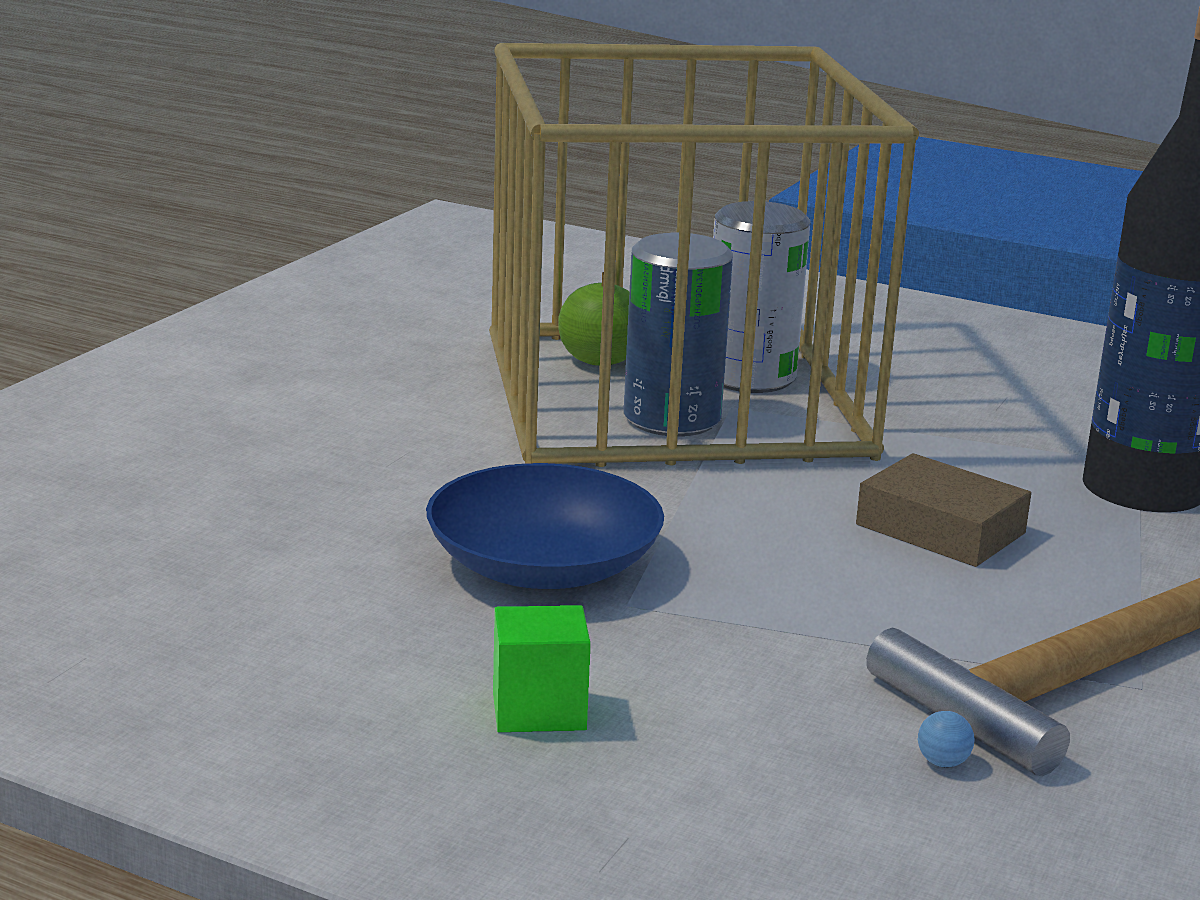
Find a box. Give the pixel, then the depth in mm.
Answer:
(943, 509), 1081 mm

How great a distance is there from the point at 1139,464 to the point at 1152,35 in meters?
3.698

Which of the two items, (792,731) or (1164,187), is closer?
(792,731)

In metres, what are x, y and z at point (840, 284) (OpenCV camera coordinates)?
(0.198, -0.136, 1.544)

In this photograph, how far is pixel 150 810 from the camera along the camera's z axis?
32.58 inches

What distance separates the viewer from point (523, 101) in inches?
45.28

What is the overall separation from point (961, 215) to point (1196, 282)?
5.772ft

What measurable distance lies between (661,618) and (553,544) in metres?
0.096

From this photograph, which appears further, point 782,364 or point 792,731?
point 782,364

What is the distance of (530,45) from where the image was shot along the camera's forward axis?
1.304m

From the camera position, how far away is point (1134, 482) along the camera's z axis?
3.789ft

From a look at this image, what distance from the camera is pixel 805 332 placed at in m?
1.373

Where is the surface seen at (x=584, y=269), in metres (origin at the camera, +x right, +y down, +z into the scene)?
(-0.013, -0.150, 1.552)

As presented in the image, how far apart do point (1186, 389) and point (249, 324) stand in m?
0.675

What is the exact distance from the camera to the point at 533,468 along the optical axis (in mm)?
1107

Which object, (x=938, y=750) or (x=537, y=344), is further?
(x=537, y=344)

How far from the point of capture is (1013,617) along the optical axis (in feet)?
3.362

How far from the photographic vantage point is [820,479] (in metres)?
1.183
